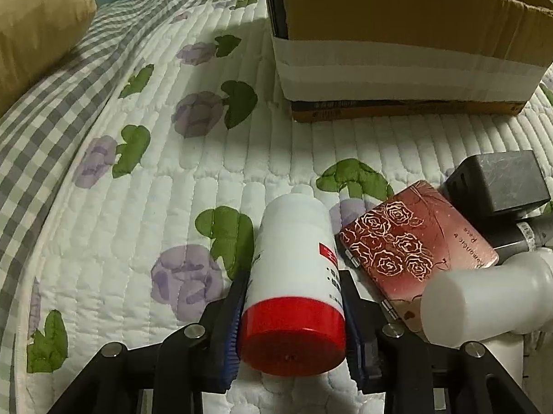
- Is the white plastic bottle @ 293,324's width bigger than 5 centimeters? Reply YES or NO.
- NO.
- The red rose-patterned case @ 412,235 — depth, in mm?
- Approx. 140 millimeters.
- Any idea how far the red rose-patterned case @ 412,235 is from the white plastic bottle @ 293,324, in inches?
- Approx. 3.7 inches.
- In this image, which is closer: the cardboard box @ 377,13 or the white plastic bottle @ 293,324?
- The white plastic bottle.
